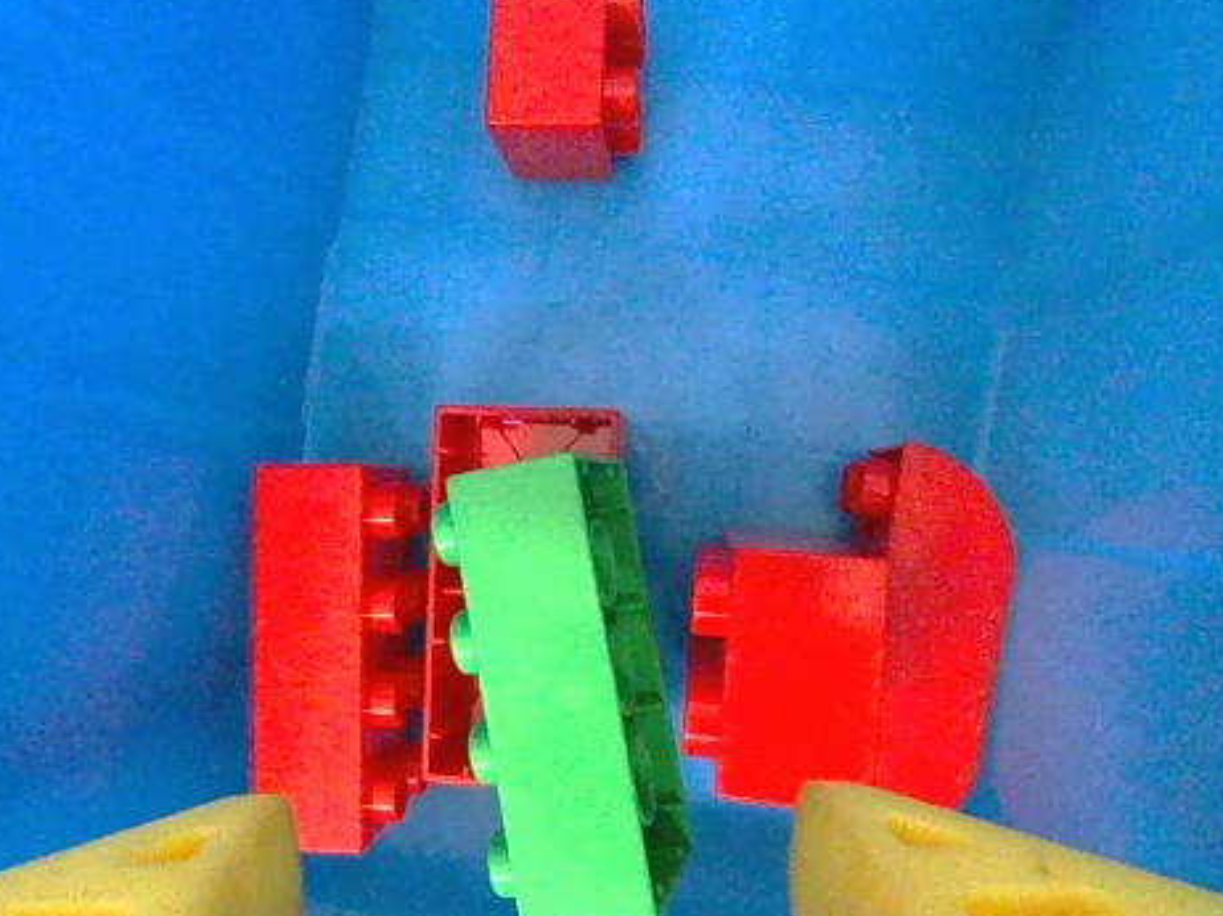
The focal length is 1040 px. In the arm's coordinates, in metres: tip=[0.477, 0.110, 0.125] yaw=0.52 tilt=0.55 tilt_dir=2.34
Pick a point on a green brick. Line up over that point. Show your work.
Green brick: at (559, 700)
Where the gripper would land: (597, 741)
Gap right in the picture ≈ -0.005 m
Gap up in the picture ≈ 0.005 m
Picture right, in the arm's axes = (cos(yaw), sin(yaw)) = (cos(0.52), sin(0.52)) = (0.868, 0.497)
Picture up, in the arm's axes = (-sin(yaw), cos(yaw)) = (-0.497, 0.868)
Move = gap right × picture right + gap up × picture up = -0.005 × (0.868, 0.497) + 0.005 × (-0.497, 0.868) = (-0.007, 0.002) m
Target = tip + move = (0.477, 0.110) + (-0.007, 0.002) = (0.470, 0.112) m
Length of the move = √((-0.007)² + 0.002²) = 0.007 m
Lined up before moving (within 0.02 m)? 0.007 < 0.02, so yes
